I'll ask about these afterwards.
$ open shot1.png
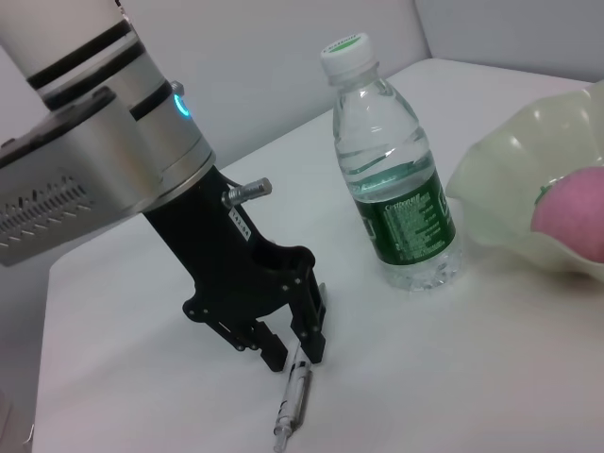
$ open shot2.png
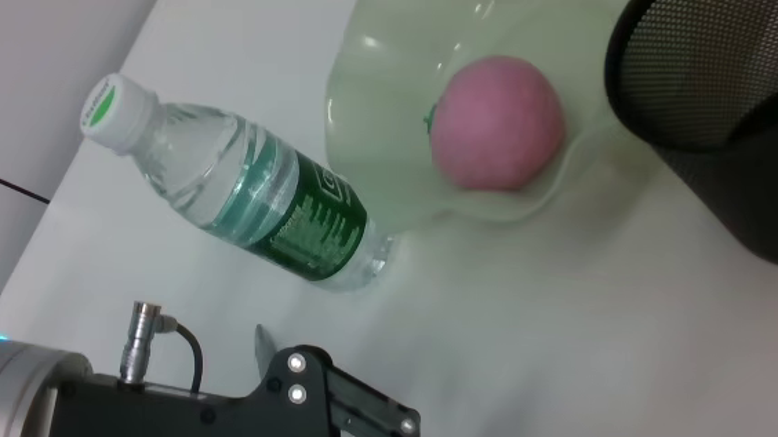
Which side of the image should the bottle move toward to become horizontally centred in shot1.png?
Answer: Left
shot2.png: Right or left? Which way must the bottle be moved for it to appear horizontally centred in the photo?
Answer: Right
